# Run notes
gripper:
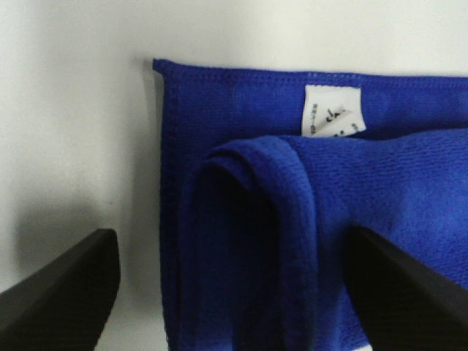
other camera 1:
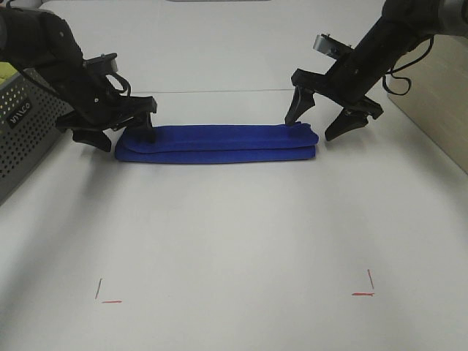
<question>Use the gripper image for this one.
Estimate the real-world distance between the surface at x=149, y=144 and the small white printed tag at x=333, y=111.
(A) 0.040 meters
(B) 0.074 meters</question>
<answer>B</answer>
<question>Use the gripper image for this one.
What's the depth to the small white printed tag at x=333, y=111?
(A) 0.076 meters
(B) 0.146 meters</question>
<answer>B</answer>
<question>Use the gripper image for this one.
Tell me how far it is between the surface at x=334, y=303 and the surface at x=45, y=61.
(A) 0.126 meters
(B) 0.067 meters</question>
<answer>A</answer>
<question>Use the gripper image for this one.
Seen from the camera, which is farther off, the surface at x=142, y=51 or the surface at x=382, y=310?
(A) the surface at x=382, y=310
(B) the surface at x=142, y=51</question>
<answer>B</answer>
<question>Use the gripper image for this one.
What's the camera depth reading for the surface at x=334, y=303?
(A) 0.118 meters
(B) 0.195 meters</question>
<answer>A</answer>
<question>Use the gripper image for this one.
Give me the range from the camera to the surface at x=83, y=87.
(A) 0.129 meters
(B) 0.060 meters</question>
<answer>A</answer>
